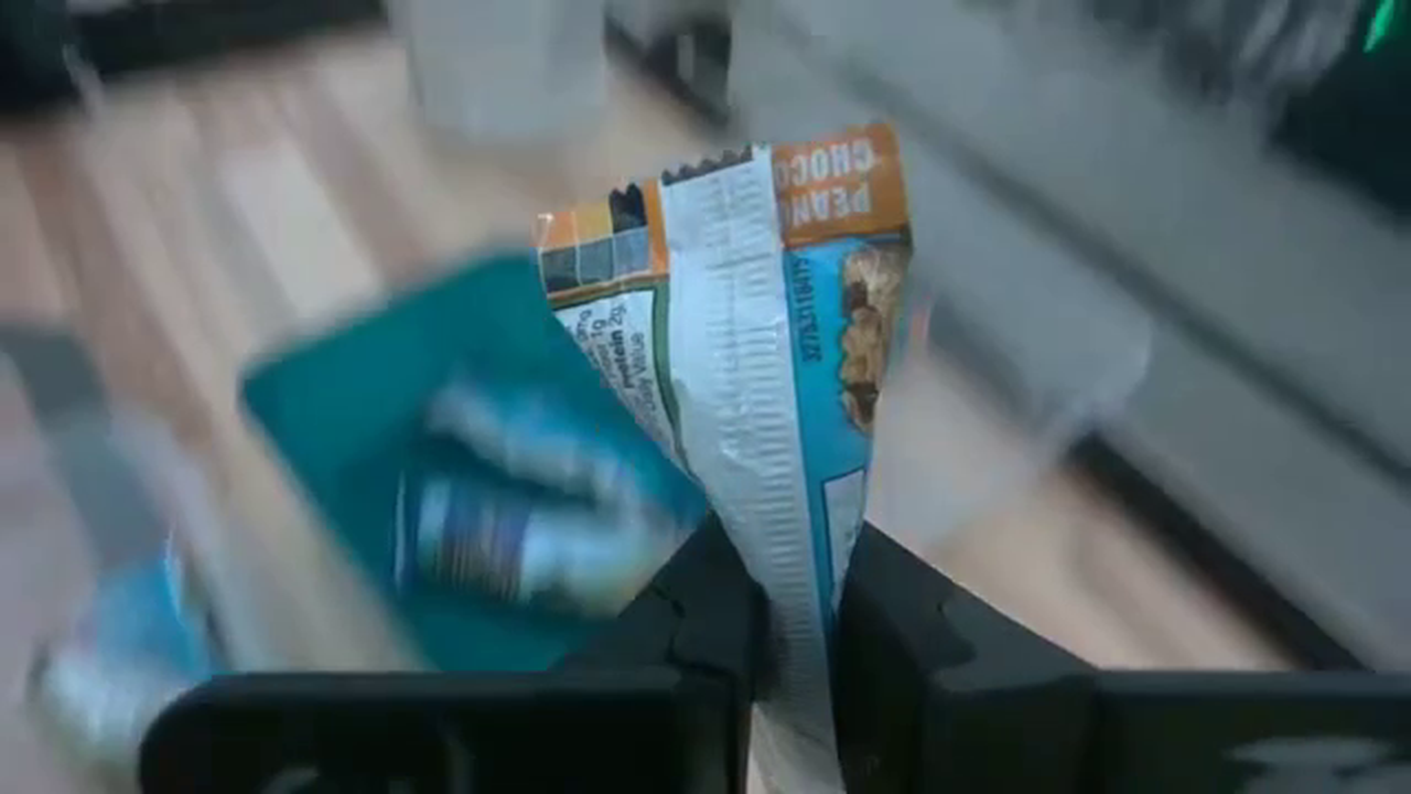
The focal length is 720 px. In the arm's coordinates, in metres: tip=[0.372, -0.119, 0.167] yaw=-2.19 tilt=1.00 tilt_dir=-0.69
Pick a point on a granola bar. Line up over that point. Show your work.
Granola bar: pixel (750, 331)
Going straight down, the gripper lands at: (780, 524)
Gap right in the picture ~ -0.011 m
Gap up in the picture ~ 0.002 m
Picture right, in the arm's axes = (cos(yaw), sin(yaw)) = (cos(-2.19), sin(-2.19)) = (-0.580, -0.814)
Picture up, in the arm's axes = (-sin(yaw), cos(yaw)) = (0.814, -0.580)
Move = gap right * picture right + gap up * picture up = -0.011 * (-0.580, -0.814) + 0.002 * (0.814, -0.580) = (0.008, 0.008) m
New position = tip + move = (0.372, -0.119) + (0.008, 0.008) = (0.380, -0.111) m
Distance to move = sqrt(0.008**2 + 0.008**2) = 0.011 m
Already lined up (within 0.02 m)? 0.011 < 0.02, so yes
